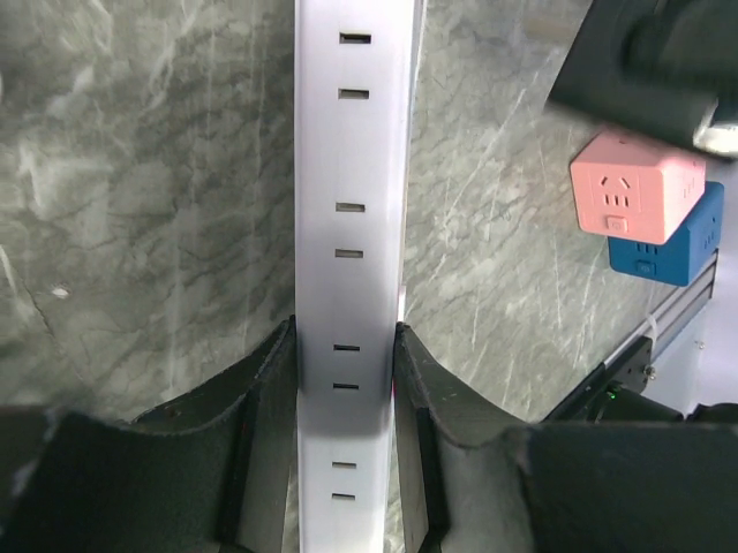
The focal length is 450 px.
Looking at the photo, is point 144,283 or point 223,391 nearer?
point 223,391

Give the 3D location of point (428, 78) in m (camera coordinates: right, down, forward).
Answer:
(0.029, -0.095, 0.212)

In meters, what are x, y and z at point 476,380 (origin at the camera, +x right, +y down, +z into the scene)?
(0.073, 0.068, 0.302)

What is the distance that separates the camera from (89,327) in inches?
5.94

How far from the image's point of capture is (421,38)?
0.203 metres

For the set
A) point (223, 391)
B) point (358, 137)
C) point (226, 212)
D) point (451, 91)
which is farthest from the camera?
point (451, 91)

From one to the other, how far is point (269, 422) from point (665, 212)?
0.283 m

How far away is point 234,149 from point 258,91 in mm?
23

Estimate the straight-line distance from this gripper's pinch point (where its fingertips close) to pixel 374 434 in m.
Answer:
0.033

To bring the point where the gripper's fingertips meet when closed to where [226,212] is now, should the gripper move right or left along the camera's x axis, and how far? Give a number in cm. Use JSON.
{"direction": "left", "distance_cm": 4.7}

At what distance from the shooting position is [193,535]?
0.208ft

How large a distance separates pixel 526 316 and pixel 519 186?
97mm

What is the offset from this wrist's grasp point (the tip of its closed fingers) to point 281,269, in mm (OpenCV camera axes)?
(-30, -22, 41)

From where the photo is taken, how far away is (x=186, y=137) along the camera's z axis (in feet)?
0.506

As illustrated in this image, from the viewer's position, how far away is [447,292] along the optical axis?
0.855ft

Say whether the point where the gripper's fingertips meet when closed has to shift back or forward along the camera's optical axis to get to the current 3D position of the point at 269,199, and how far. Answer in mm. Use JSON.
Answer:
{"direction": "forward", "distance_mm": 30}

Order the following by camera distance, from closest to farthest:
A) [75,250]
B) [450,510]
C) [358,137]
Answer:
[450,510] → [358,137] → [75,250]

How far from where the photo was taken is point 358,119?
11.3 centimetres

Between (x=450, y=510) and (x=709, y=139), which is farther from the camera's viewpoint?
(x=709, y=139)

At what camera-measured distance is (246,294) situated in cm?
18.3

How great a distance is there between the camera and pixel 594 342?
0.404 metres

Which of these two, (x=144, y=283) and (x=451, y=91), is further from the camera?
(x=451, y=91)

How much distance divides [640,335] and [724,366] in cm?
26.5

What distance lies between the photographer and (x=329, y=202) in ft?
0.390

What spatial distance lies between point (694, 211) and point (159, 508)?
1.245 feet

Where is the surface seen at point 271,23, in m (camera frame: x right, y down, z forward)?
(-0.035, -0.093, 0.162)

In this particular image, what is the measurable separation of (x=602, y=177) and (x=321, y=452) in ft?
0.836
